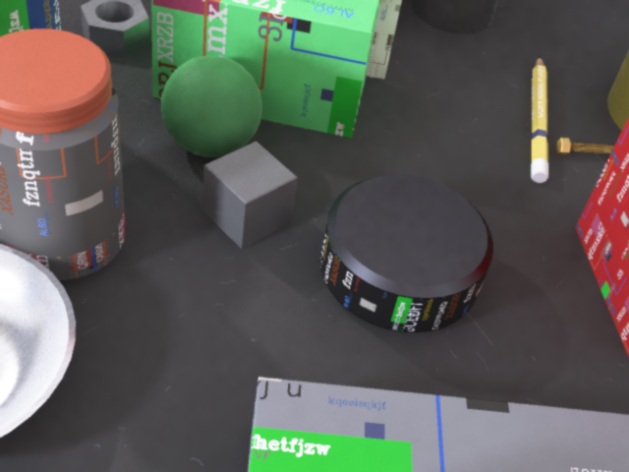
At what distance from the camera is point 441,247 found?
0.434m

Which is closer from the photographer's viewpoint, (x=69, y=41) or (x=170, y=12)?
(x=69, y=41)

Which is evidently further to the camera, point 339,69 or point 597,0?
point 597,0

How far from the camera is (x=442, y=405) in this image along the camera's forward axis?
367 millimetres

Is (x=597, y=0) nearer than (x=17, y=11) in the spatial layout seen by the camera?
No

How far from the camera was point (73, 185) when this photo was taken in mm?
388

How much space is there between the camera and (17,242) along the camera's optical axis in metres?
0.412

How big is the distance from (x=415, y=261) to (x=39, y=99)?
0.612 feet

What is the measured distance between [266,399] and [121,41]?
0.961 feet

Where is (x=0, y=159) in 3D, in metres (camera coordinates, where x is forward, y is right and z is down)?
(0.375, -0.134, -0.032)

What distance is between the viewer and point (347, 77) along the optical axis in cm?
50.6

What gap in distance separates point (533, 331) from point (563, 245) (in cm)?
7.0

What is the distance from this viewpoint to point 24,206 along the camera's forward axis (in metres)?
0.392

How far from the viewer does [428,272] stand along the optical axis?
422 millimetres

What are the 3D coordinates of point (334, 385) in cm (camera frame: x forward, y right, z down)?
(36.7, 0.8, 6.2)

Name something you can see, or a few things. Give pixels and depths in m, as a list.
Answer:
- ball (211,106): 0.470 m
- bolt (581,147): 0.549 m

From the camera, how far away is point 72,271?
0.426 metres

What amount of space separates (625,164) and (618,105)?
14.1 cm
